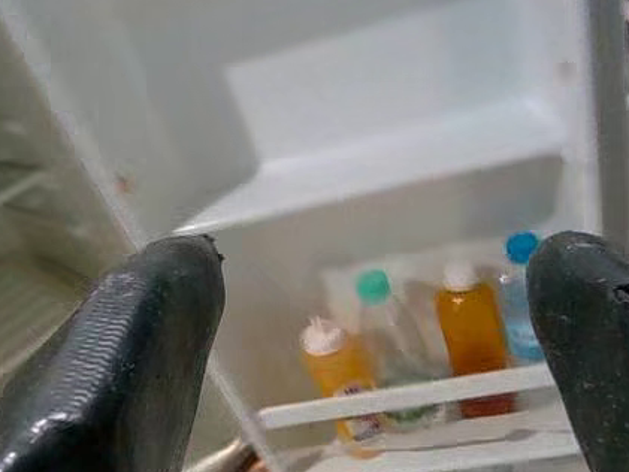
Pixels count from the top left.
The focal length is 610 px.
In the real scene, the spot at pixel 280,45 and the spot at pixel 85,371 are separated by 445mm, point to point.
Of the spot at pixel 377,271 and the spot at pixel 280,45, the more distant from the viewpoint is the spot at pixel 377,271.
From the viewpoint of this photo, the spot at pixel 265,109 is 512mm away.
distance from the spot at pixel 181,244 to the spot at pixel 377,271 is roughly 486mm
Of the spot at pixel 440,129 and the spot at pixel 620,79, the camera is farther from the spot at pixel 440,129.
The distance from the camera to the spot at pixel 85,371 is 63mm.
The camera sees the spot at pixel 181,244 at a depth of 95mm.
